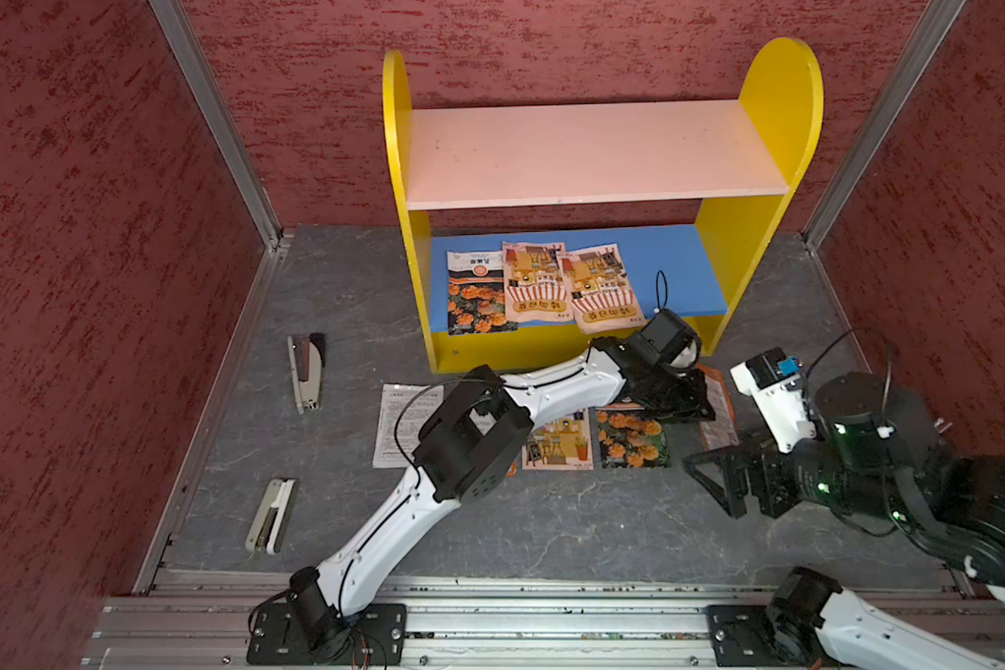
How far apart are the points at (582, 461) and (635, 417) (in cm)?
12.4
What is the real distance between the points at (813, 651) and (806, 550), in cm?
20.0
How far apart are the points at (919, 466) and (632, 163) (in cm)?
46.8
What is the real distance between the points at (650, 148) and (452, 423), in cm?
45.0
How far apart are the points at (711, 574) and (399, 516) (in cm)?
47.5
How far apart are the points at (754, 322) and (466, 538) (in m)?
0.67
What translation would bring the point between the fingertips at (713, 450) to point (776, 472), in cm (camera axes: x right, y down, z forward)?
2.5, -0.9, -10.0
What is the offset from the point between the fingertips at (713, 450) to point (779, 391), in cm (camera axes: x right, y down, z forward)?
3.3, -8.1, -8.8
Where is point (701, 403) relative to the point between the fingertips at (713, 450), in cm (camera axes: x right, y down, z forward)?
5.0, -1.2, 19.5
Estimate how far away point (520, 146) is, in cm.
77.5
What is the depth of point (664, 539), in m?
0.84
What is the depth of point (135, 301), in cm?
83.0
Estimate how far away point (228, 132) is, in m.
1.04
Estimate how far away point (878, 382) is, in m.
0.45
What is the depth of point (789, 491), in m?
0.53
